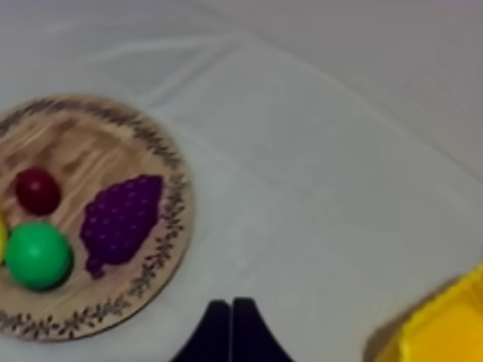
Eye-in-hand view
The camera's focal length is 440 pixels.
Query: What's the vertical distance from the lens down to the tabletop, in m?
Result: Roughly 0.418 m
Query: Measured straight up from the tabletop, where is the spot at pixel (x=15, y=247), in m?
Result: Roughly 0.048 m
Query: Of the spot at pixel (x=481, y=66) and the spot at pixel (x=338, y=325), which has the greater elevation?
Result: The spot at pixel (x=481, y=66)
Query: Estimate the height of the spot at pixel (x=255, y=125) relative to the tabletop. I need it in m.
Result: Roughly 0.000 m
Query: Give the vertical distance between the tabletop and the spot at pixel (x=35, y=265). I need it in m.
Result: Roughly 0.047 m
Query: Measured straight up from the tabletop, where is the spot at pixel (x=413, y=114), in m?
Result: Roughly 0.021 m
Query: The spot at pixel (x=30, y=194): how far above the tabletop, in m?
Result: Roughly 0.033 m
